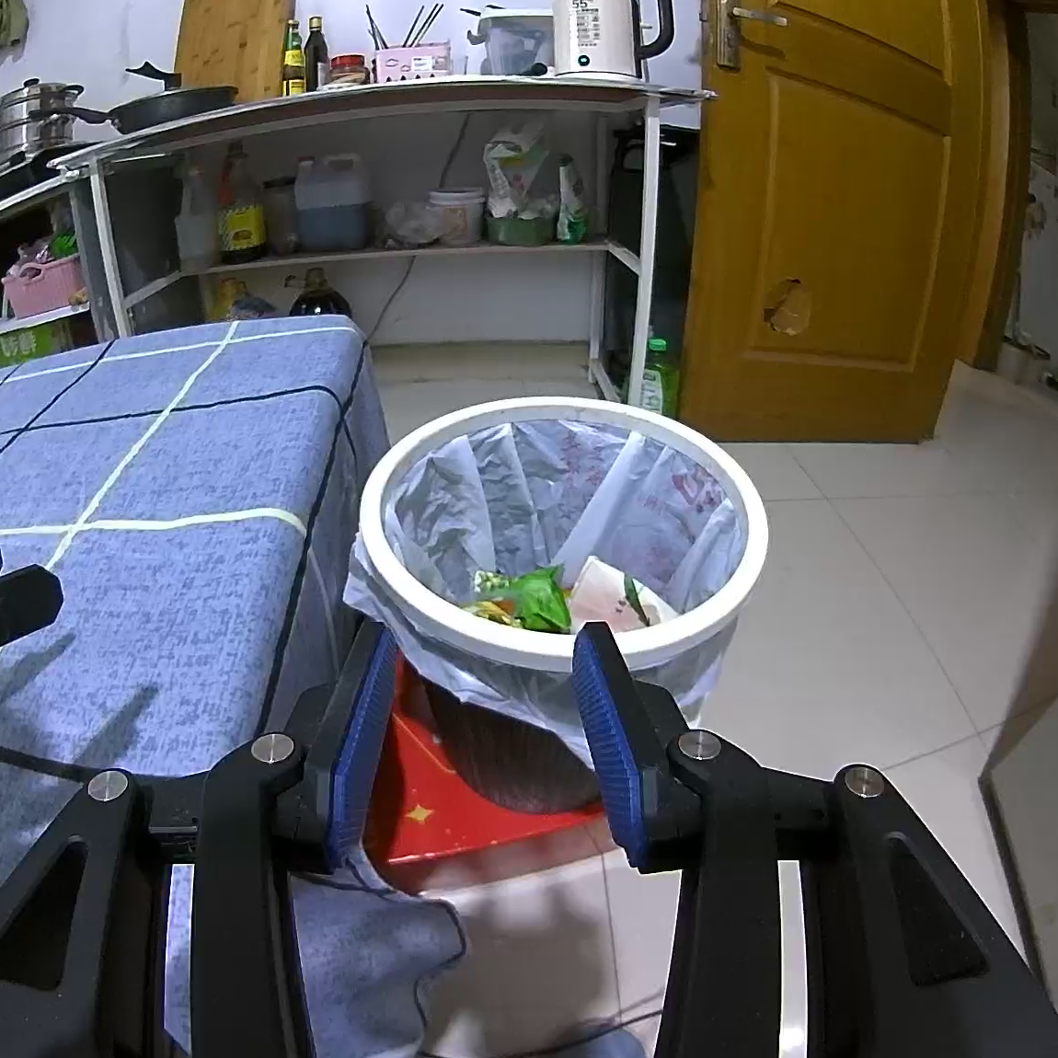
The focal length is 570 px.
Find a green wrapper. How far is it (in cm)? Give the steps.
Position in the image: (535, 599)
Edge pixels: (473, 600), (568, 600)
Span in pixels = 568 - 473 = 95 px
Physical span ≈ 7.1 cm
Depth = focal length · physical span / span in pixels = 570 · 7.1 / 95 = 42.6 cm
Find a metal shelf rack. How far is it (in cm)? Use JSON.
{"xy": [389, 247], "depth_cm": 111.4}
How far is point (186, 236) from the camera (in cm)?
105.9
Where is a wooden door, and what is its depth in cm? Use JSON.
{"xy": [832, 183], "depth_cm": 84.1}
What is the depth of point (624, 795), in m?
0.072
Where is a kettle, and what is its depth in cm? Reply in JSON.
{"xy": [599, 18], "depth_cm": 63.3}
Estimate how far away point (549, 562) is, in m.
0.458
